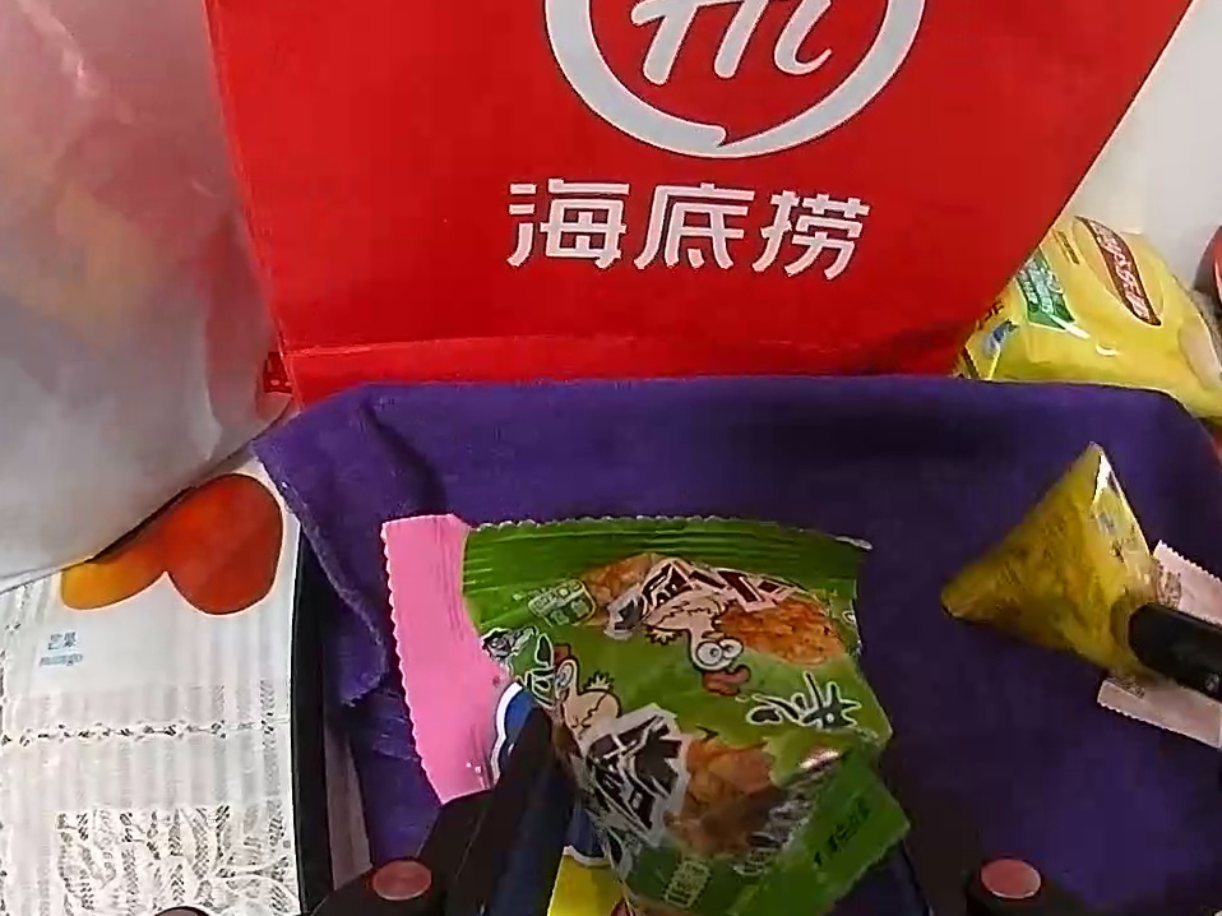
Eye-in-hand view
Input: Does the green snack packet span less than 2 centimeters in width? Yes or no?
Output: No
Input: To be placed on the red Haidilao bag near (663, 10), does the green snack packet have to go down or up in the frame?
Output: Up
